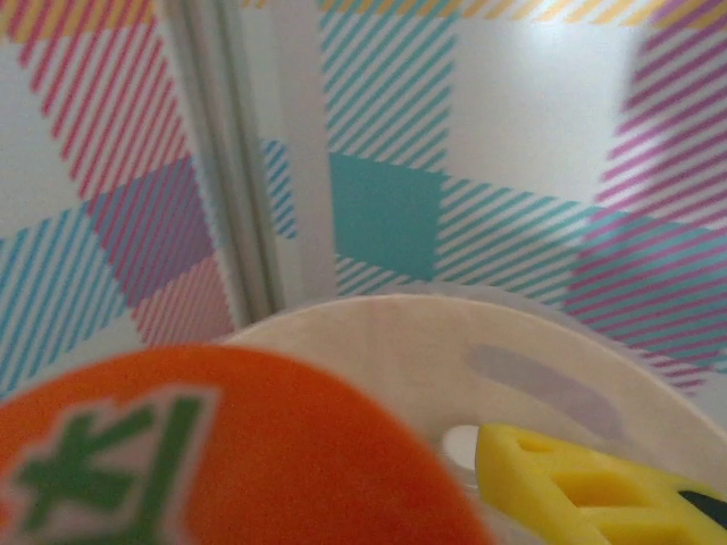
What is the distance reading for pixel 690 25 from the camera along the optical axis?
7.32 inches

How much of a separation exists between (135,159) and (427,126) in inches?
7.47

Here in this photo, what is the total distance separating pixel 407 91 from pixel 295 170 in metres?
0.113

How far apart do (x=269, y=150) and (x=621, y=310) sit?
0.874 ft

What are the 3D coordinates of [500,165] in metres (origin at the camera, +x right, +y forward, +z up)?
(0.083, 0.259, 0.063)

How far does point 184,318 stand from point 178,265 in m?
0.050

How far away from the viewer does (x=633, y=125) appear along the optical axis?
215mm

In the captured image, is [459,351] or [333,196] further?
[333,196]

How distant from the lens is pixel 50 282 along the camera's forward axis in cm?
26.6

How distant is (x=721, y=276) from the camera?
230mm

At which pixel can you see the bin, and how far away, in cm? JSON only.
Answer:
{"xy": [454, 341], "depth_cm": 24.9}

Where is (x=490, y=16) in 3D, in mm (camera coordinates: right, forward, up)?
(67, 221, 129)

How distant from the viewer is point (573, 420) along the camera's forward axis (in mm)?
231

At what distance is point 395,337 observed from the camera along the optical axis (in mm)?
252

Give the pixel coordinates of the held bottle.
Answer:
[205, 454]

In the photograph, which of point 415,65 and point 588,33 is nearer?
point 588,33

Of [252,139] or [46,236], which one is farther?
[252,139]

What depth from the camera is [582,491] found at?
0.070m

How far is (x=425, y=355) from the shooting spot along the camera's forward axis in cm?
25.8
